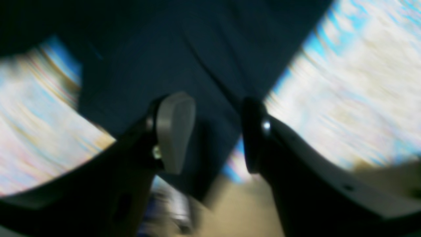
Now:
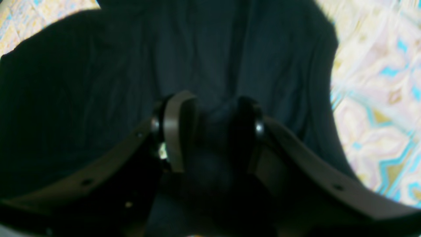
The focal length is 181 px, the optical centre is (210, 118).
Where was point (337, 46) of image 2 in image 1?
out of view
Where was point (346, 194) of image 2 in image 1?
on the gripper
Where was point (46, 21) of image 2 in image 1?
out of view
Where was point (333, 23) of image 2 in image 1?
out of view
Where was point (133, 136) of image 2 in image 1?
on the gripper
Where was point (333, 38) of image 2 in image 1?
out of view
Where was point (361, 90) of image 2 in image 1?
out of view
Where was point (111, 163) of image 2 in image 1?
on the gripper
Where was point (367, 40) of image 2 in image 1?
out of view
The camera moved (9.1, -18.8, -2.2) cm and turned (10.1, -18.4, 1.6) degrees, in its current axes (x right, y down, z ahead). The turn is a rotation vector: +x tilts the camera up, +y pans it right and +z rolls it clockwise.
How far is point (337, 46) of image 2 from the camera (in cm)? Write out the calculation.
In image 1: out of view, so can't triangulate
Depth ≈ 19.5 cm
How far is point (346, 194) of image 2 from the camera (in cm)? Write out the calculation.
In image 1: it moves with the camera, so can't triangulate
Depth ≈ 5.1 cm
